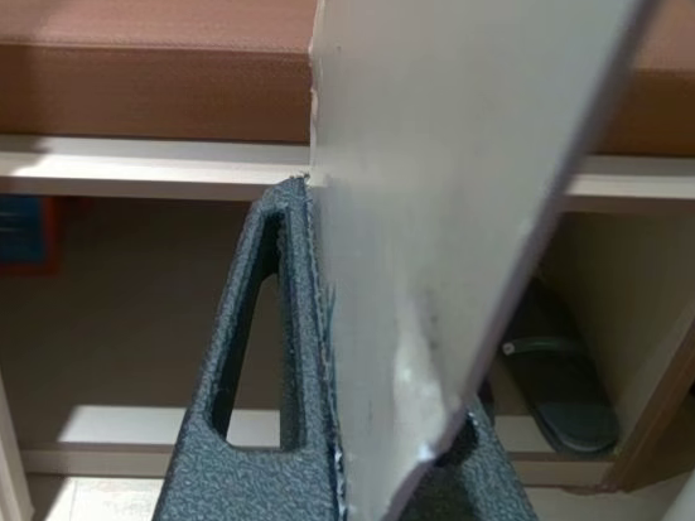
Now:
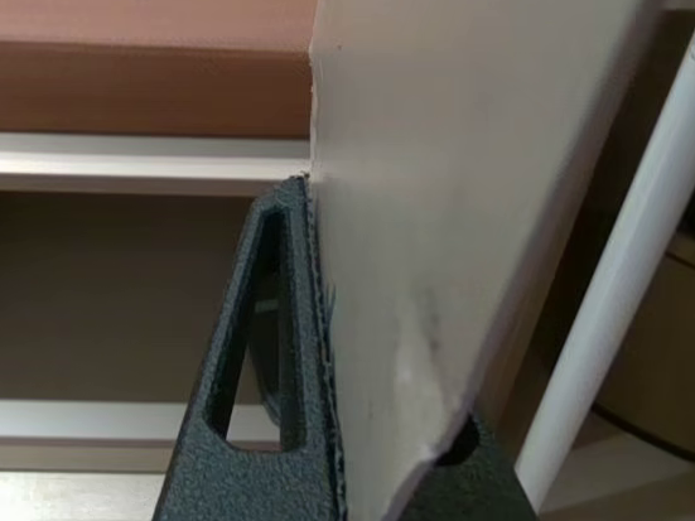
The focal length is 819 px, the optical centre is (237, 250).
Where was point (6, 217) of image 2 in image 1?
[134, 223]
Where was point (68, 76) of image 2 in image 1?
[287, 87]
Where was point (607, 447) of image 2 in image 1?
out of view
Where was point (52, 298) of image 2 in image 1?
[191, 305]
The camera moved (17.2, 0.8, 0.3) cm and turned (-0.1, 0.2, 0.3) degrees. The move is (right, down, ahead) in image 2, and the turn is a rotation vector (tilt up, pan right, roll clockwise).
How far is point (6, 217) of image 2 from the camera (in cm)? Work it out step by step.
Same point in image 1: (134, 223)
Lens distortion: small
With the camera's turn undone = (134, 223) rotated by (0.1, -0.2, -0.3) degrees = (131, 222)
Disparity in x = 131 - 6 = 125 px
Pixels from centre = 131 - 237 = -106 px
Depth = (focal length * move right - pixels from centre * move ahead) / disparity = (819 * 17.2 - (-106) * 0.3) / 125 = (14086.8 - (-31.8)) / 125 = 14118.6 / 125 = 112.9 cm
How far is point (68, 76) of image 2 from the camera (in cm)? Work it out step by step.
Same point in image 1: (287, 87)
Lens distortion: small
With the camera's turn undone = (287, 87) rotated by (0.1, -0.2, -0.3) degrees = (283, 85)
Disparity in x = 283 - 68 = 215 px
Pixels from centre = 283 - 237 = 46 px
Depth = (focal length * move right - pixels from centre * move ahead) / disparity = (819 * 17.2 - 46 * 0.3) / 215 = (14086.8 - 13.8) / 215 = 14073 / 215 = 65.5 cm
